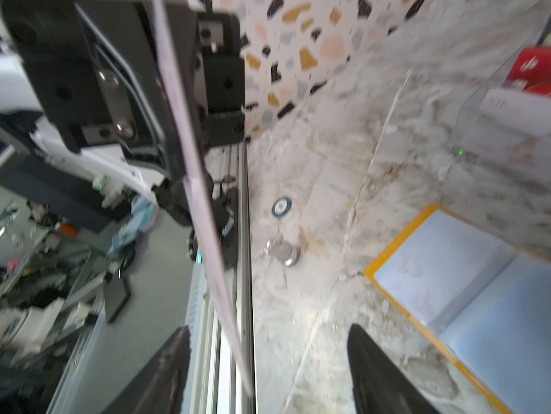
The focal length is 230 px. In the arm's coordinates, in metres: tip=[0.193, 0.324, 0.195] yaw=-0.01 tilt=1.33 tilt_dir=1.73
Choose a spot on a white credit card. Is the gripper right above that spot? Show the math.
White credit card: at (541, 116)
Spot straight below the gripper: (385, 401)
Offset right in the picture ≈ 0.206 m
Offset up in the picture ≈ 0.158 m
Picture right, in the arm's axes = (cos(yaw), sin(yaw)) = (cos(-0.01), sin(-0.01)) = (1.000, -0.010)
Picture up, in the arm's axes = (-sin(yaw), cos(yaw)) = (0.010, 1.000)
Move = offset right × picture right + offset up × picture up = 0.206 × (1.000, -0.010) + 0.158 × (0.010, 1.000) = (0.208, 0.156) m
Goal = tip + move = (0.193, 0.324) + (0.208, 0.156) = (0.401, 0.480) m
Length of the move = √(0.208² + 0.156²) = 0.260 m
Lined up (within 0.02 m)? 0.260 ≥ 0.02, so no
